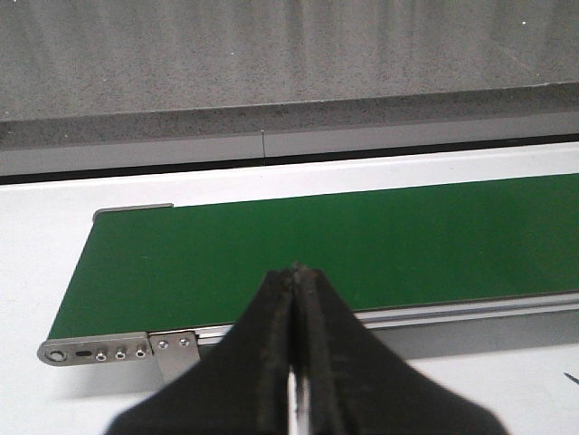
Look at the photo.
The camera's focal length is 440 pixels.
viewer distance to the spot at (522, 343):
394 mm
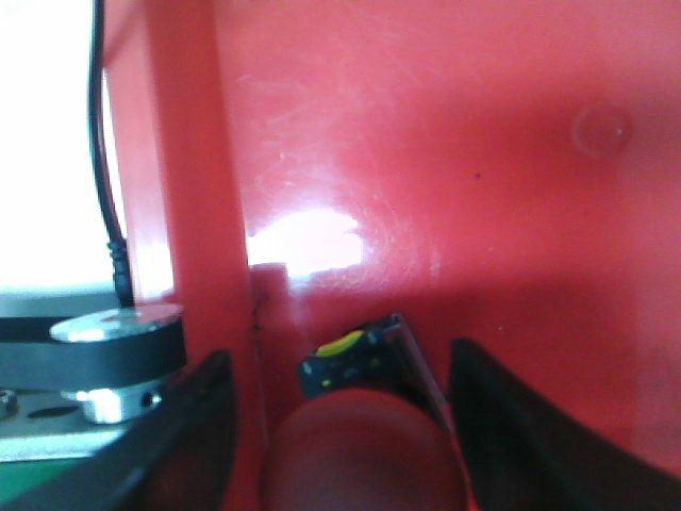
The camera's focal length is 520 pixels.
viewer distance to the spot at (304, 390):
129 mm
